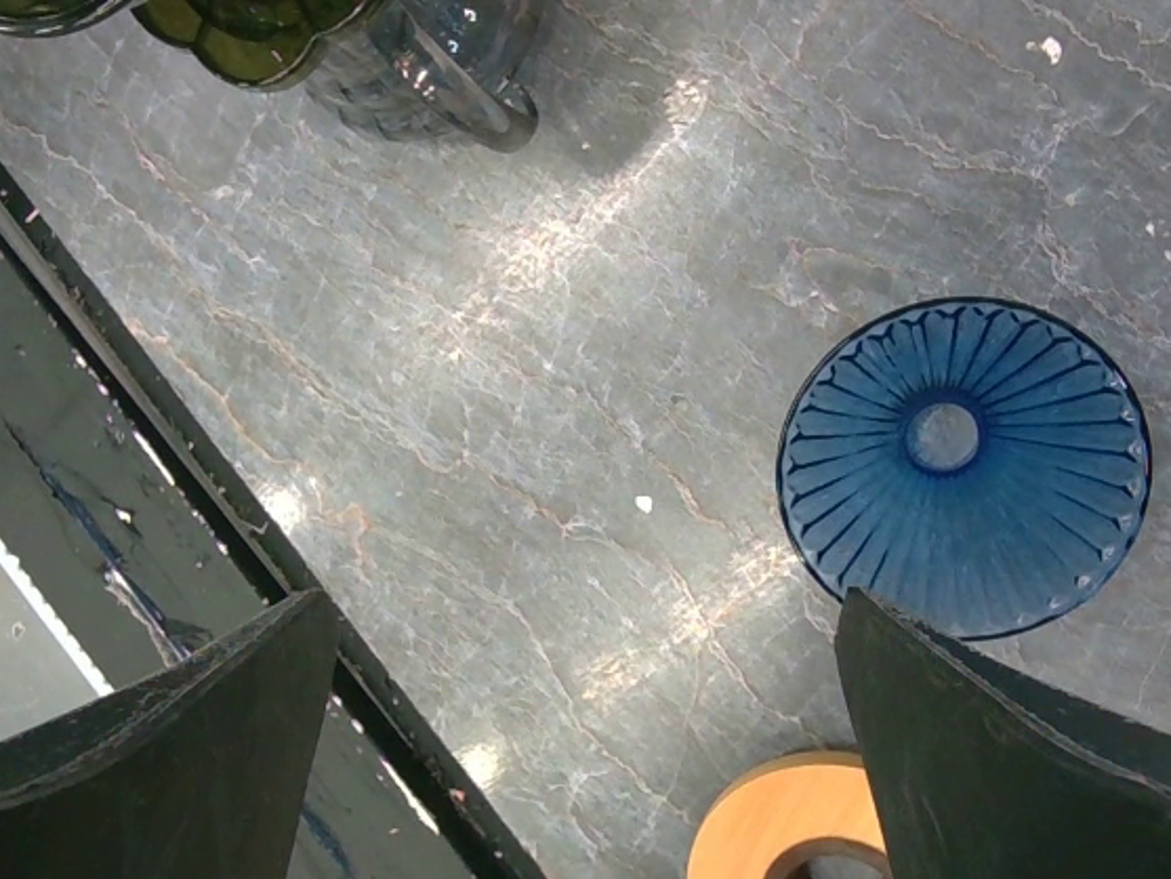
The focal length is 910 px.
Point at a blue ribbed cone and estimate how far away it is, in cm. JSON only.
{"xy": [968, 436], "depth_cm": 31.3}
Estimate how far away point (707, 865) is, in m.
0.36
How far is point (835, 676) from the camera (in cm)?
35.1
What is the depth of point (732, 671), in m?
0.36
